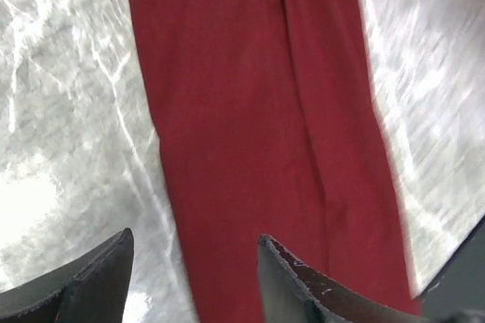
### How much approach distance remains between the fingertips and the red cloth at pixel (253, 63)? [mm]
221 mm.

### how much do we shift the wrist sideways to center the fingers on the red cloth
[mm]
44 mm right.

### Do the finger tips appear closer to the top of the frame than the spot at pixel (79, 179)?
No.

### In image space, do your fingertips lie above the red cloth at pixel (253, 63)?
No.

